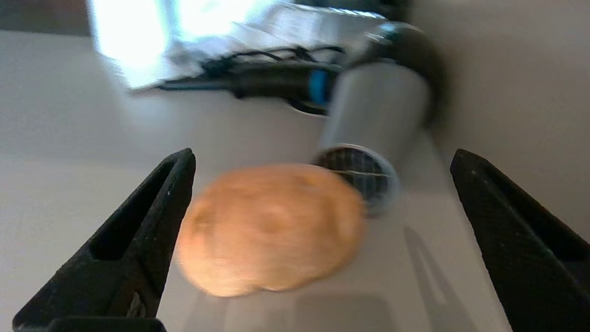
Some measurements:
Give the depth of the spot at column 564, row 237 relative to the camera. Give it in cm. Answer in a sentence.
The camera depth at the spot at column 564, row 237 is 8.5 cm.

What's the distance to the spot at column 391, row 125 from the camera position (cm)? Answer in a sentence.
From the viewpoint of this photo, the spot at column 391, row 125 is 22.7 cm away.

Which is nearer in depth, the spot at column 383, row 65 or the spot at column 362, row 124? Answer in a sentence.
Looking at the spot at column 383, row 65 and the spot at column 362, row 124, the camera sits closer to the spot at column 362, row 124.

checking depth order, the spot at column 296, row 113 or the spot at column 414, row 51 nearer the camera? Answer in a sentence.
Comparing the spot at column 296, row 113 and the spot at column 414, row 51, the smaller distance from the camera belongs to the spot at column 414, row 51.

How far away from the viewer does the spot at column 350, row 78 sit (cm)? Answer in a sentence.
The z-distance from the camera to the spot at column 350, row 78 is 26.2 cm.

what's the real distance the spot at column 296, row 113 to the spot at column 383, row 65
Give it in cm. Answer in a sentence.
The distance separating the spot at column 296, row 113 and the spot at column 383, row 65 is roughly 12.5 cm.

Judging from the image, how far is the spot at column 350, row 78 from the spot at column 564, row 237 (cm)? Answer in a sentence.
Measured in 3D, the distance from the spot at column 350, row 78 to the spot at column 564, row 237 is 19.8 cm.

